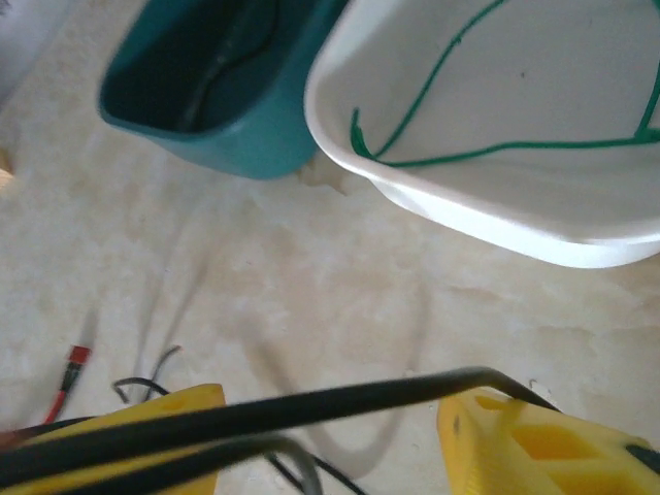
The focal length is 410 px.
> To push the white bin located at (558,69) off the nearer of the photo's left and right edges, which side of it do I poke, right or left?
left
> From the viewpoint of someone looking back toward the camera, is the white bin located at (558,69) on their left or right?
left
